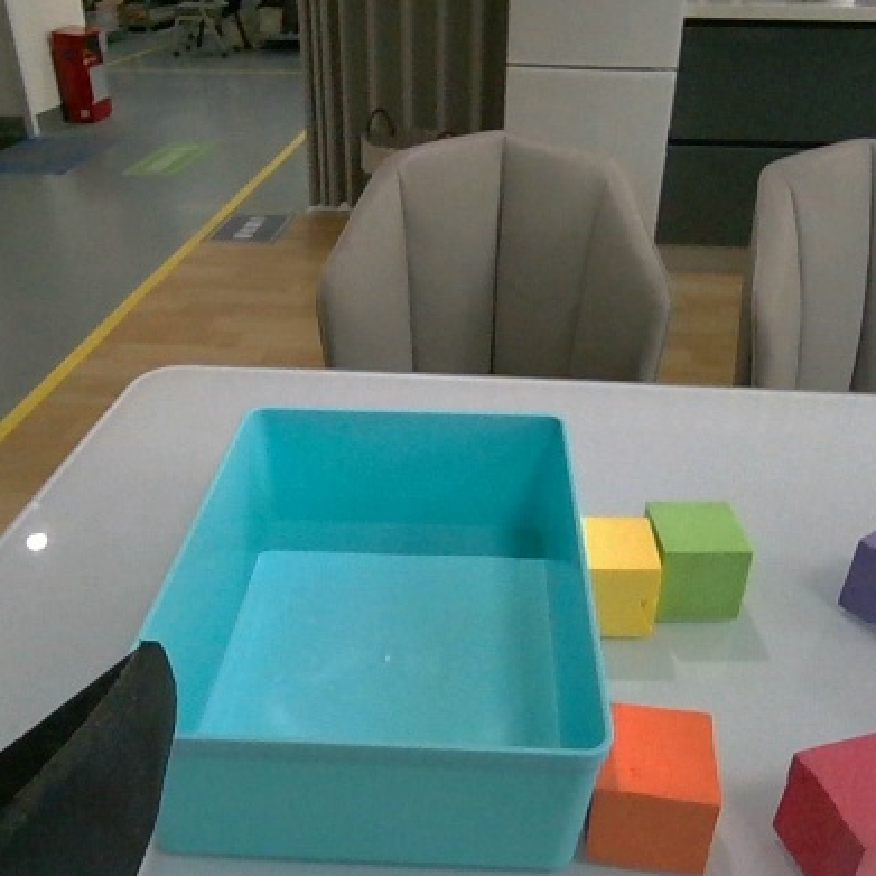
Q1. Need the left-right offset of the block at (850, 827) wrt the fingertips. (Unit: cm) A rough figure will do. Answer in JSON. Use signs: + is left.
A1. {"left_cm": -18}

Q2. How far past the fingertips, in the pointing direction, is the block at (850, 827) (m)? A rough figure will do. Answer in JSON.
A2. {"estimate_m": 0.20}

